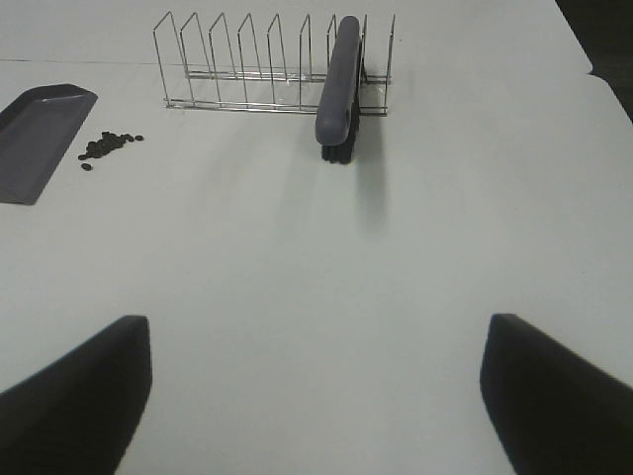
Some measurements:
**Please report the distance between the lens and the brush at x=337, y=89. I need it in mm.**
461mm

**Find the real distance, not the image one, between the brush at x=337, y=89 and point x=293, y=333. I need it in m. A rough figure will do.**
0.23m

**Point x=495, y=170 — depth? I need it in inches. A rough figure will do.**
22in

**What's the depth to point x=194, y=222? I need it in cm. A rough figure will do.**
51cm

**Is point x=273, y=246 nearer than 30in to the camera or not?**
yes

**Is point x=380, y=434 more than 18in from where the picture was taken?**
no

